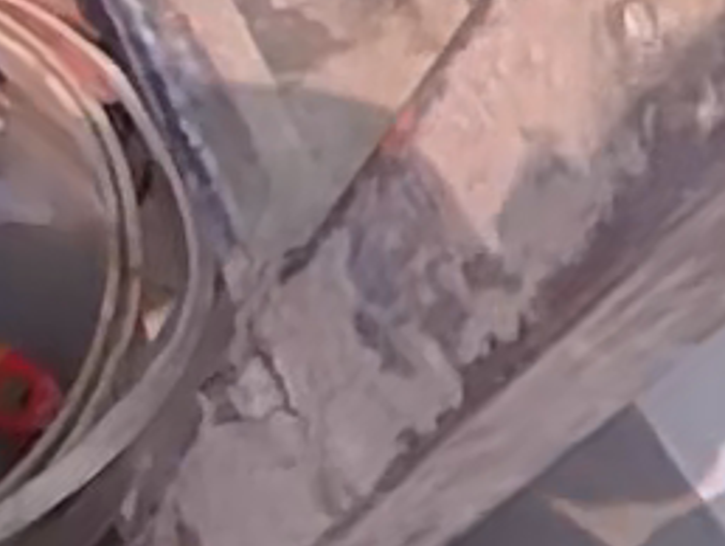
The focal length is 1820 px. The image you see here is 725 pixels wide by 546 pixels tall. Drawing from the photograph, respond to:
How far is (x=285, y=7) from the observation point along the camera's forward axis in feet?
1.085

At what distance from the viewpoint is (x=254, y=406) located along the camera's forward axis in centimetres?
31.1

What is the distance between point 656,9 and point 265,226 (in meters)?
0.132

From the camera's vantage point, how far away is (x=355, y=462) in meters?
0.298

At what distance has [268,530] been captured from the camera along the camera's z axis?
345mm

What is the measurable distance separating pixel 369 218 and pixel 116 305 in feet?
0.826

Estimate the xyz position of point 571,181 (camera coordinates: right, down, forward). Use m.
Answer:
(0.025, -0.011, 0.221)

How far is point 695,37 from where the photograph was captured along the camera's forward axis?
19.3 cm

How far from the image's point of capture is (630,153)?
0.210 meters

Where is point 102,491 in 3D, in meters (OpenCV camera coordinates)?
(-0.079, 0.066, 0.553)

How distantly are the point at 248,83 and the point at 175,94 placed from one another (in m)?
0.013

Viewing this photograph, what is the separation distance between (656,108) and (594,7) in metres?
0.013

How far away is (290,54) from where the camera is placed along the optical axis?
12.91 inches

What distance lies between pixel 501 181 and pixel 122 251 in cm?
28.1

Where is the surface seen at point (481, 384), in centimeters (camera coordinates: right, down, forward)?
(1.7, 1.6, 25.9)

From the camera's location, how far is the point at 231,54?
323 millimetres

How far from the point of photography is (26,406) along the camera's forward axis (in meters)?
0.545
